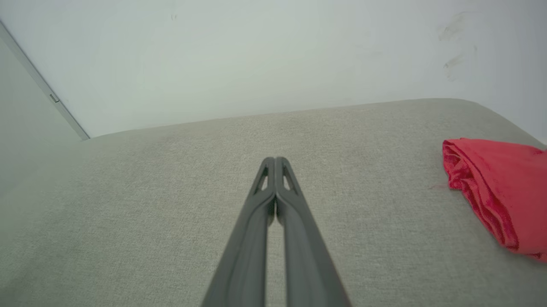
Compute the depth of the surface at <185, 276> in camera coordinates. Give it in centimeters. 22.6 cm.
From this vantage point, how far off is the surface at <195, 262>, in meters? 0.234 m.
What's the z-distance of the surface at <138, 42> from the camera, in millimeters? 656 mm.
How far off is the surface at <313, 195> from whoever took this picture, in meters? 0.274 m.
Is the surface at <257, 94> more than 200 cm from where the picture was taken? Nope.
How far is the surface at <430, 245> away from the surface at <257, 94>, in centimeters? 60.2 cm.
